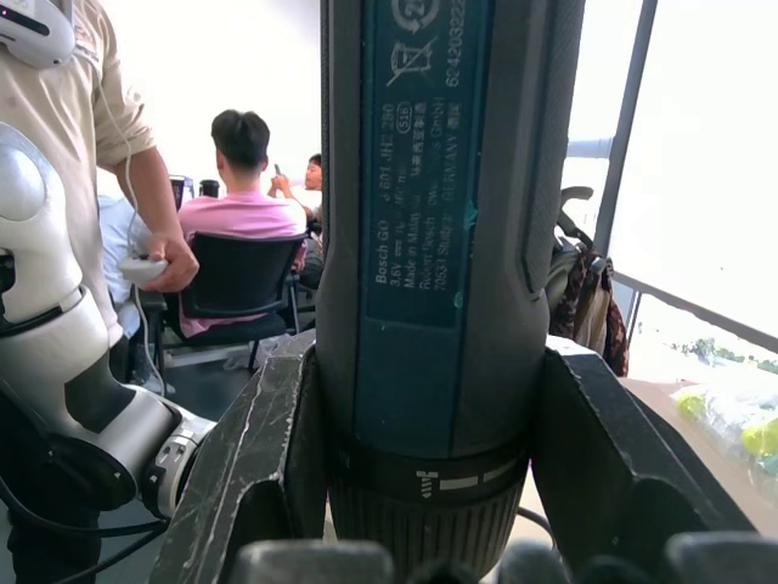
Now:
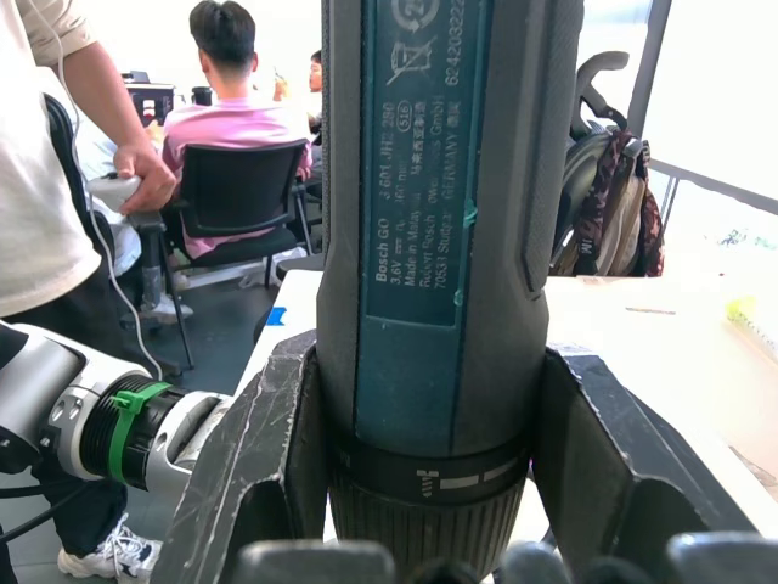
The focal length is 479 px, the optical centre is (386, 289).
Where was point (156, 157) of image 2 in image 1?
[184, 245]
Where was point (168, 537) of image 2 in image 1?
on the gripper
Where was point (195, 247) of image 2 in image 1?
[189, 327]
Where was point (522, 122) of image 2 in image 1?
on the gripper
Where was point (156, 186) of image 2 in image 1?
[181, 271]
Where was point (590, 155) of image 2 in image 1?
[562, 268]
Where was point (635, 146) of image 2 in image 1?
[599, 264]
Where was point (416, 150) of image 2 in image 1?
moved
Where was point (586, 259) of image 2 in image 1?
hidden
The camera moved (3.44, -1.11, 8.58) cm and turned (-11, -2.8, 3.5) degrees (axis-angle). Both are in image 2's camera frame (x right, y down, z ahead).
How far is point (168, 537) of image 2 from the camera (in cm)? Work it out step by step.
Match in image 1: it moves with the camera, so can't triangulate
Estimated depth: about 5.4 cm
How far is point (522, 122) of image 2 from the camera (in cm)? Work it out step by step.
Match in image 1: it moves with the camera, so can't triangulate
Estimated depth: about 5.9 cm
